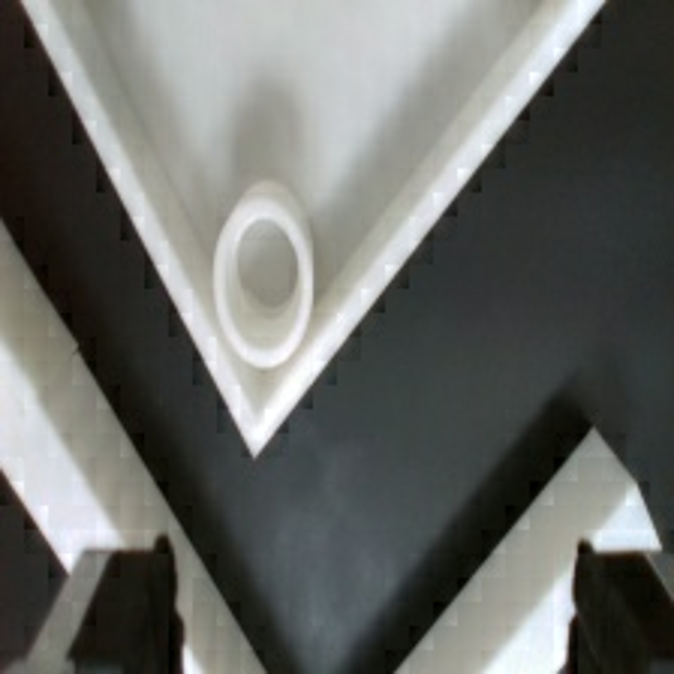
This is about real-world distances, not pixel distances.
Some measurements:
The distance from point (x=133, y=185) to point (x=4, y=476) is 102 millimetres.
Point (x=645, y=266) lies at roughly 192 millimetres from the camera.
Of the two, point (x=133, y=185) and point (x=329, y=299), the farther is point (x=329, y=299).
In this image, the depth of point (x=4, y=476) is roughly 192 millimetres.
